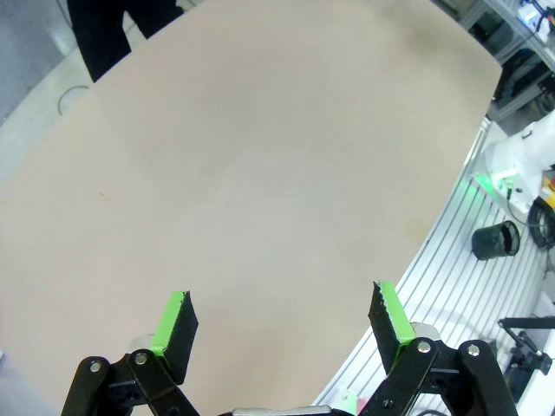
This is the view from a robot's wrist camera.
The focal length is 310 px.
Q: How far is the point at (409,172) from me, looking through this camera (millimeters)?
A: About 511 millimeters.
Q: What distance is the point at (133,170) from the camera at (millimeters)?
A: Looks like 439 millimeters.
Q: Could you estimate how far the point at (171,87) is from the camera (millimeters)?
A: Approximately 479 millimeters.
Q: Now determine: the point at (452,35) or the point at (210,355), which is farther from the camera?
A: the point at (452,35)
Q: Depth estimate for the point at (248,81), please. (Unit: millimeters)
A: 502 millimeters or so.
Q: Need depth of the point at (27,371) from the camera. (Unit: millimeters)
A: 337 millimeters or so.
